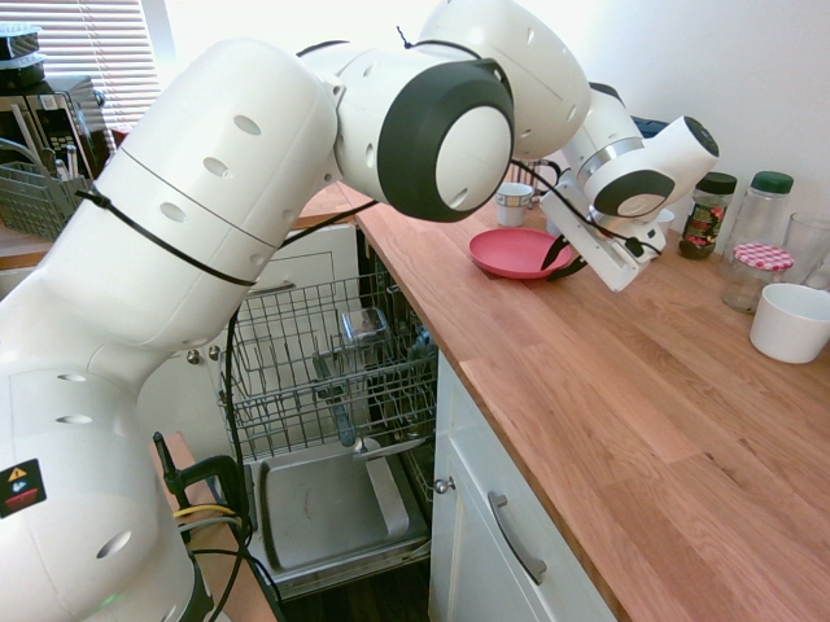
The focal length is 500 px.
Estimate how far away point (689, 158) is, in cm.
62.4
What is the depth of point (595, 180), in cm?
63.0
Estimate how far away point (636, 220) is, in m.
0.72
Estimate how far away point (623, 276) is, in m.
0.78
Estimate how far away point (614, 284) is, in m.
0.80
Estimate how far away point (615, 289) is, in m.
0.80
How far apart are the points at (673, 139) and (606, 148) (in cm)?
8.4
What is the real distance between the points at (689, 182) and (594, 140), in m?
0.14
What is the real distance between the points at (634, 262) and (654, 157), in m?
0.18
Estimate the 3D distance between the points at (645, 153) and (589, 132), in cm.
7.3
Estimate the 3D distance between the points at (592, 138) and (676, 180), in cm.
12.4
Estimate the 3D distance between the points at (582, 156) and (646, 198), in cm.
9.6
